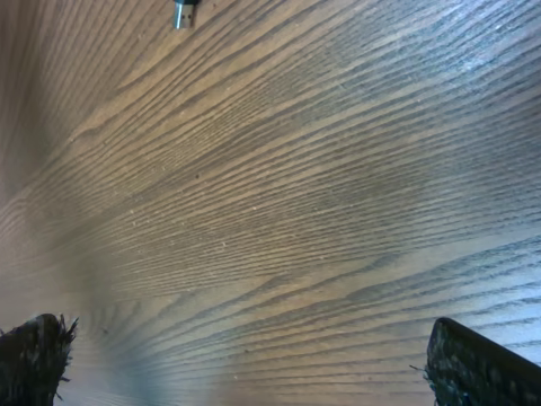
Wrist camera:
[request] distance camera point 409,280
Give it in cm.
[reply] 18.9
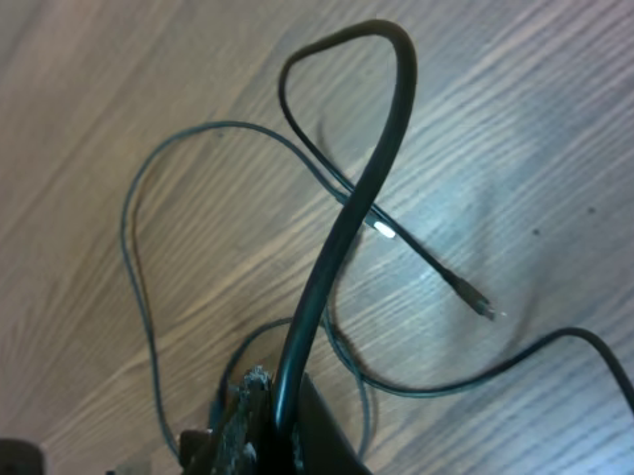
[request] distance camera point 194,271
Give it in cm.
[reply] 36.5
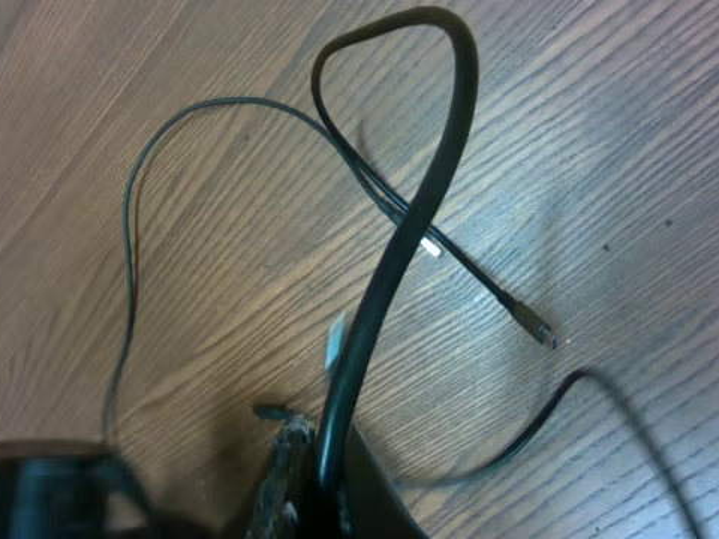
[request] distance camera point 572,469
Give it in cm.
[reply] 27.9
